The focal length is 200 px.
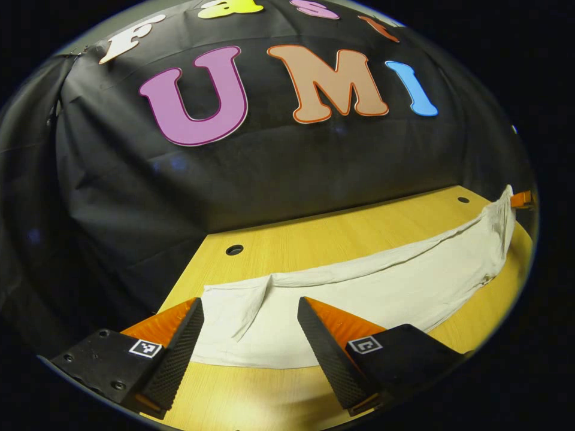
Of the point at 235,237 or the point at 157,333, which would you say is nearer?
the point at 157,333

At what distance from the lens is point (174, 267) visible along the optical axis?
0.607 meters

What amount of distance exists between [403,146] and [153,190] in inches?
33.40

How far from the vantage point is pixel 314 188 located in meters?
0.566

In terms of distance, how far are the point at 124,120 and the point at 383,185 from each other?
0.847m

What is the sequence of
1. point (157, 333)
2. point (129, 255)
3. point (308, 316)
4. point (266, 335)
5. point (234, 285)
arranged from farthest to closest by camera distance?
point (129, 255)
point (234, 285)
point (266, 335)
point (308, 316)
point (157, 333)

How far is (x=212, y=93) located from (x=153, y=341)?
55.8 centimetres

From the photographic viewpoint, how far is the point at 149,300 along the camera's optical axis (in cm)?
60.5

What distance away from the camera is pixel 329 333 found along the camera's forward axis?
0.295ft

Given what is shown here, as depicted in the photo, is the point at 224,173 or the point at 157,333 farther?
the point at 224,173

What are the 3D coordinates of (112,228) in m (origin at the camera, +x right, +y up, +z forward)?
(-0.581, -0.050, 0.445)

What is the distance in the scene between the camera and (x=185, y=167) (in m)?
0.478

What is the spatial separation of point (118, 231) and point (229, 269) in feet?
1.433

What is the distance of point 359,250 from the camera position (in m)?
0.417

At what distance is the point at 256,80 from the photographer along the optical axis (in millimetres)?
379

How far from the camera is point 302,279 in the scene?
34.6 centimetres

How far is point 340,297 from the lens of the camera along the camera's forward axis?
298 millimetres

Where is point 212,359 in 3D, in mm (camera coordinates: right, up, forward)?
(-100, -255, 199)

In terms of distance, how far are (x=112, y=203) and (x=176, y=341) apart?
0.623m

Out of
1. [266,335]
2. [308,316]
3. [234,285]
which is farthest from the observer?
[234,285]

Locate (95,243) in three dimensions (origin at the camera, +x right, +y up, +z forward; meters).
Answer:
(-0.676, -0.113, 0.419)

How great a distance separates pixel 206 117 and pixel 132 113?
0.238 metres

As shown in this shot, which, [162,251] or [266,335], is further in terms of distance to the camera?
[162,251]
